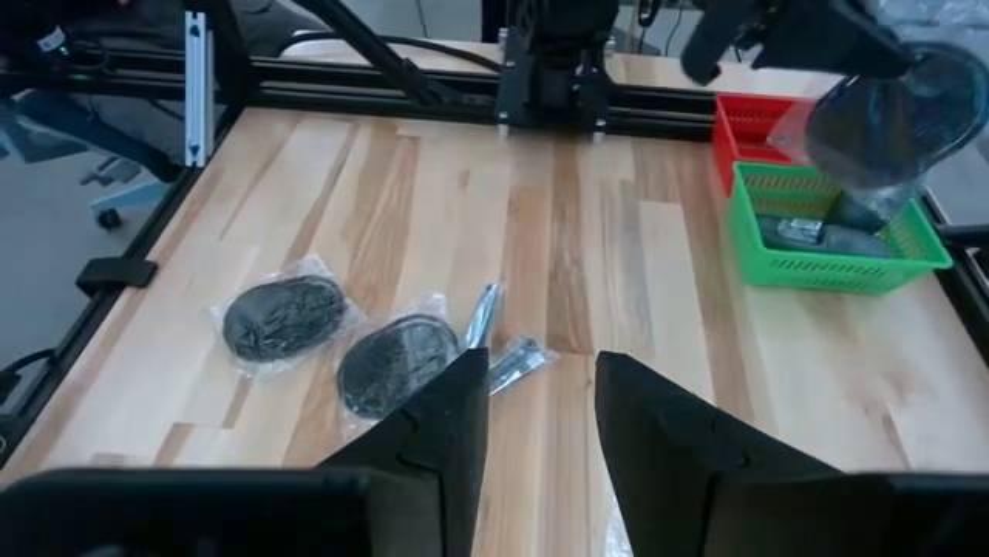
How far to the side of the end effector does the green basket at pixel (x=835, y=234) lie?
285 mm to the right, roughly.
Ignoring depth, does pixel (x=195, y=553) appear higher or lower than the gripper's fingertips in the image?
In the image, pixel (x=195, y=553) appears lower than the gripper's fingertips.
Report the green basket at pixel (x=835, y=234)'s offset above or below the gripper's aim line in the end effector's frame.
It's 59 mm down.
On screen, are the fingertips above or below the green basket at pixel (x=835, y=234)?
In the picture, the fingertips are below the green basket at pixel (x=835, y=234).
